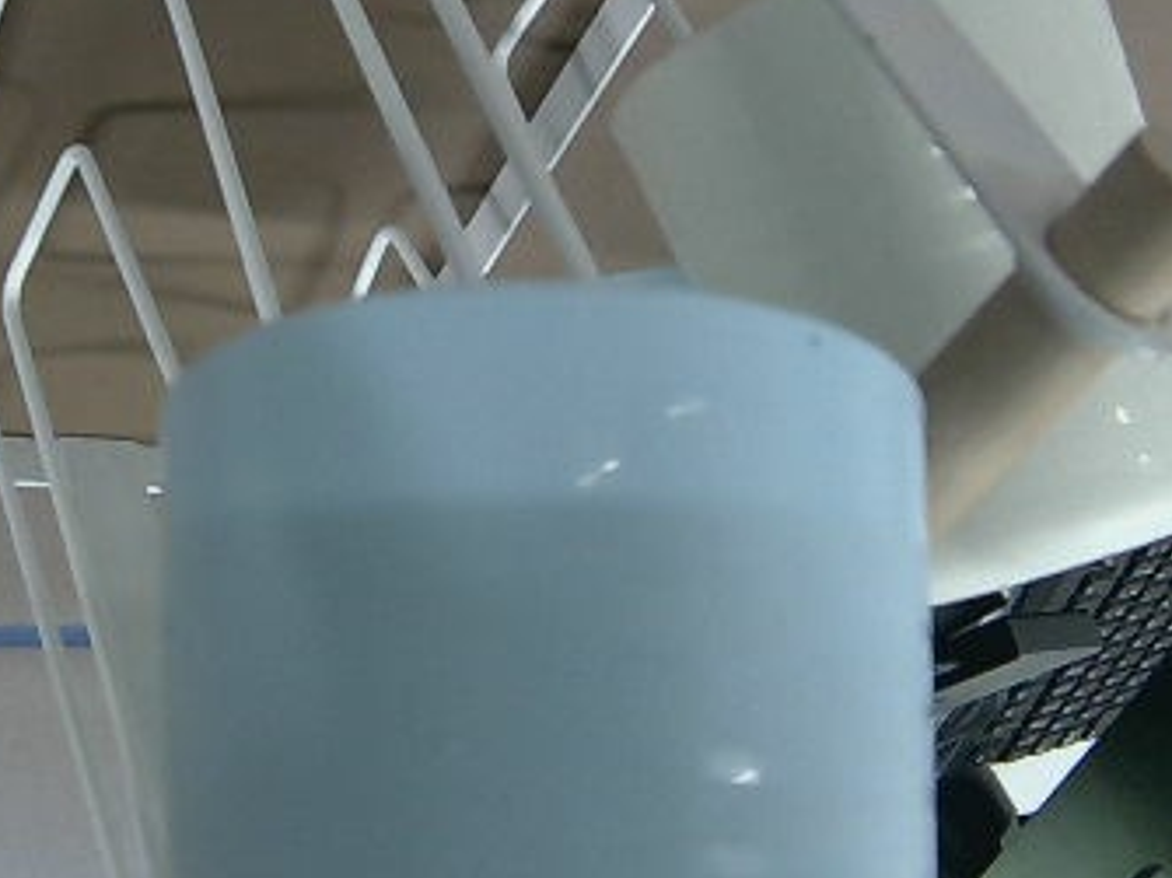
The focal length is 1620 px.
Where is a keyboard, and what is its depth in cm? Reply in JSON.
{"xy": [1145, 596], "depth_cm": 84.2}
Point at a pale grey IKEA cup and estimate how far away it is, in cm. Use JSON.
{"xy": [554, 655], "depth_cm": 11.1}
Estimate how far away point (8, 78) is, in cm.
31.3
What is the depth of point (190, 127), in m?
0.335
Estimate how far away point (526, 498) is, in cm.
11.2
